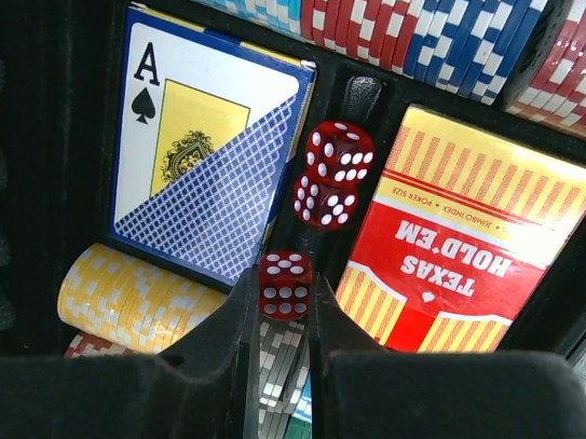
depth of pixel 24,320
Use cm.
19 centimeters.
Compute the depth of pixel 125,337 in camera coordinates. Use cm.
17 centimeters.
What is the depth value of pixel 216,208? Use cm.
16 centimeters.
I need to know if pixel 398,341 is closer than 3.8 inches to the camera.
No.
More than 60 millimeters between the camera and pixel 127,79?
Yes.
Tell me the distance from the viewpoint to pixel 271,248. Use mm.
172 millimeters.
